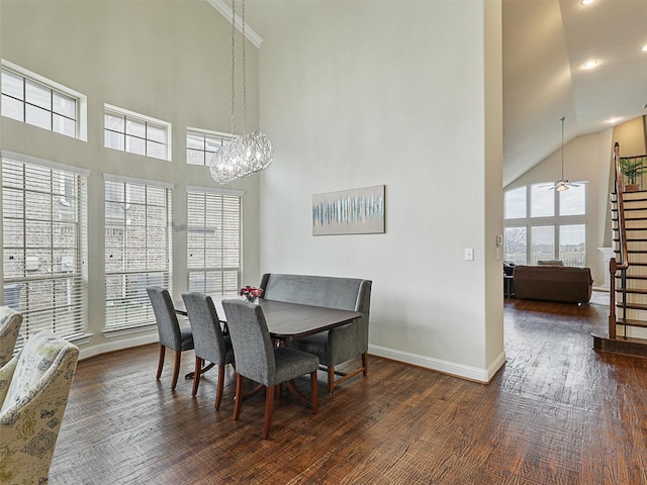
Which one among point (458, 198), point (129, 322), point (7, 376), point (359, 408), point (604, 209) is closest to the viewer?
point (7, 376)

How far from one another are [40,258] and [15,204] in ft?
1.93

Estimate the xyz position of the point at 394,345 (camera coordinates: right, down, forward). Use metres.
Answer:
(0.82, 1.18, 4.01)

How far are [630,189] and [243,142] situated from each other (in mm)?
8135

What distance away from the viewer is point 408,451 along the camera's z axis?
225 cm

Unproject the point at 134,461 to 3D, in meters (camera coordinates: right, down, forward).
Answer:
(-1.16, 1.35, 2.15)

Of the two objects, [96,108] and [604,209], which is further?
[604,209]

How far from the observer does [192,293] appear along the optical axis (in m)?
2.87

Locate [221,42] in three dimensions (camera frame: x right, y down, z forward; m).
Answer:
(-1.56, -3.07, 5.37)

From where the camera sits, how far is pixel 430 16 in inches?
146

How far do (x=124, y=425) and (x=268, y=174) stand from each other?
3909 millimetres

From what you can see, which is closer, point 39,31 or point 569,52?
point 39,31

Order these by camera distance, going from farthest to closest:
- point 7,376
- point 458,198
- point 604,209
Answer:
point 604,209 > point 458,198 > point 7,376

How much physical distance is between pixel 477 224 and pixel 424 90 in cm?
158

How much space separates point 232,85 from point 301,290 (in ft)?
11.6

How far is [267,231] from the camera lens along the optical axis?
5.57m

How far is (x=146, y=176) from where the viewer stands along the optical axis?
15.1 feet

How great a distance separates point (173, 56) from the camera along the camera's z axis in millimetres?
4852

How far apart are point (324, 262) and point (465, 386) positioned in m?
2.27

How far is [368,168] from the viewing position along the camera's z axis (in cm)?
428

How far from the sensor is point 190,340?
3299 millimetres

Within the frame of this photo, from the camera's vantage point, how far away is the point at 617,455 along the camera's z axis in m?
2.19

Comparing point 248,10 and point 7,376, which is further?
point 248,10
